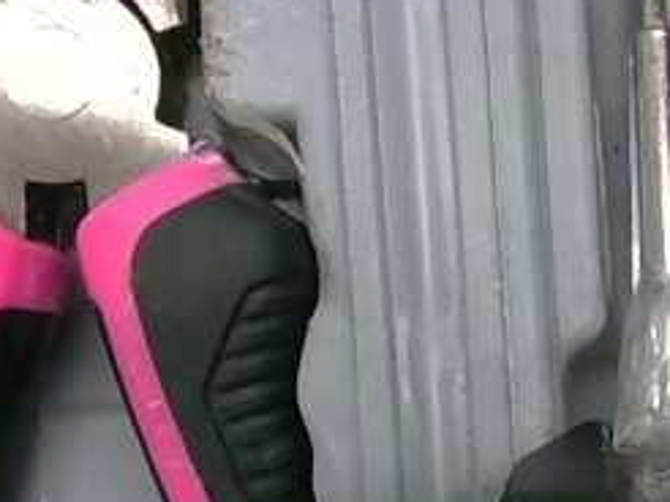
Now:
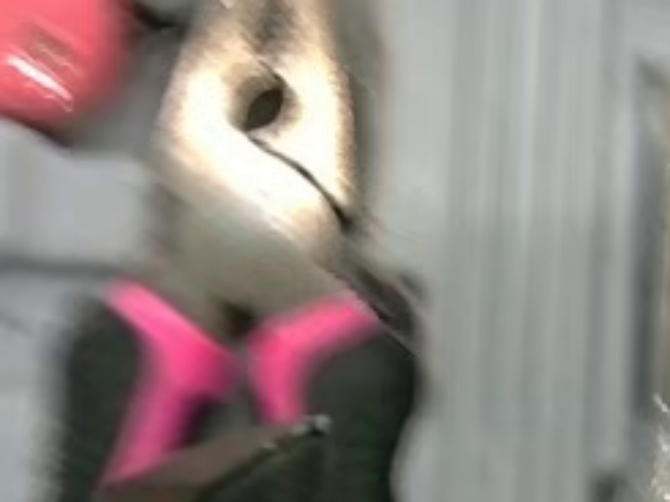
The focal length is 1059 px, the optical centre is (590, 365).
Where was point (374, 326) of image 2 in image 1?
[246, 193]
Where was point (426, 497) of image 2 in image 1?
[332, 408]
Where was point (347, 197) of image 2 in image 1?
[175, 19]
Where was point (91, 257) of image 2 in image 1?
out of view
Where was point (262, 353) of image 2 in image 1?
[95, 245]
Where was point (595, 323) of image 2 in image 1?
[539, 143]
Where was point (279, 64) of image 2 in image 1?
out of view
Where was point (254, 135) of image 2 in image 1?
out of view
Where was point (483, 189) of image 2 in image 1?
out of view
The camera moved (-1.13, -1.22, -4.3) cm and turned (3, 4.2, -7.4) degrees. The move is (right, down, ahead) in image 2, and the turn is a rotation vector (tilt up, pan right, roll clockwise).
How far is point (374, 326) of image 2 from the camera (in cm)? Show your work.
In image 1: (246, 193)
Lens distortion: small
With the camera's turn undone = (246, 193) rotated by (-3, -4.2, 7.4) degrees = (184, 197)
Shift in x = 184 - 374 = -190 px
Pixels from centre = 184 - 590 = -406 px
Depth = (focal length × move right - pixels from centre × move ahead) / shift = (1059 × (-1.13) - (-406) × (-4.3)) / (-190) = (-1196.67 - 1745.8) / (-190) = -2942.47 / (-190) = 15.5 cm
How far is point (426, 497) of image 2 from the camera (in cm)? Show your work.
In image 1: (332, 408)
Lens distortion: small
With the camera's turn undone = (332, 408) rotated by (-3, -4.2, 7.4) degrees = (240, 426)
Shift in x = 240 - 426 = -186 px
Pixels from centre = 240 - 590 = -350 px
Depth = (focal length × move right - pixels from centre × move ahead) / shift = (1059 × (-1.13) - (-350) × (-4.3)) / (-186) = (-1196.67 - 1505) / (-186) = -2701.67 / (-186) = 14.5 cm
